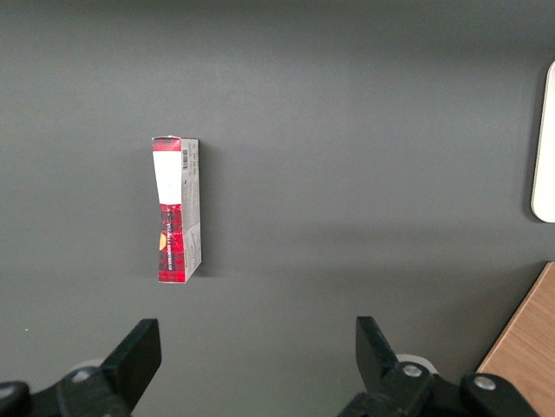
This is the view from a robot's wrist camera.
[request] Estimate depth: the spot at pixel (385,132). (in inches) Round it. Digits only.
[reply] 21
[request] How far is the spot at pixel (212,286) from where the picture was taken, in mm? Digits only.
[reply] 576
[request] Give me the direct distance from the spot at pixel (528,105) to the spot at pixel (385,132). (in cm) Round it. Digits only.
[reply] 22
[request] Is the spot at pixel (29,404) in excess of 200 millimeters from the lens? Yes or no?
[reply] no
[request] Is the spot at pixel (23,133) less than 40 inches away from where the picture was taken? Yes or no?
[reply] yes
